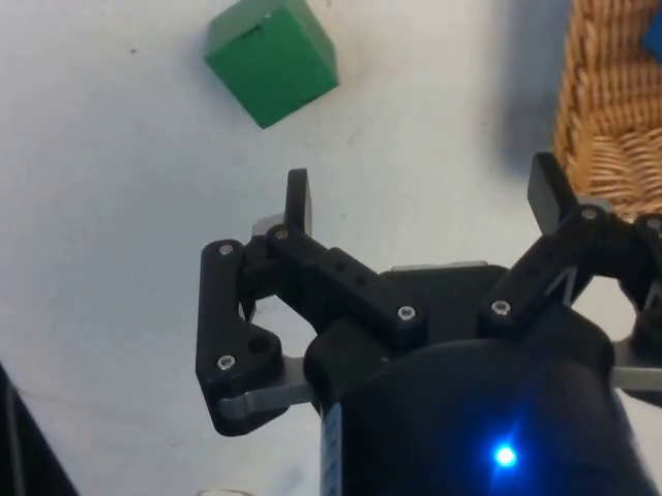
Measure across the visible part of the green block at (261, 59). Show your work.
Actual span ≈ 6.3 cm
Edges: (224, 83), (319, 23)
Apparent span = √((319 − 224)² + (83 − 23)²) = 112 px
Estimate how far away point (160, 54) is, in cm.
36.2
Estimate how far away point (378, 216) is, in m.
0.445
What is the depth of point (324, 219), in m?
0.445
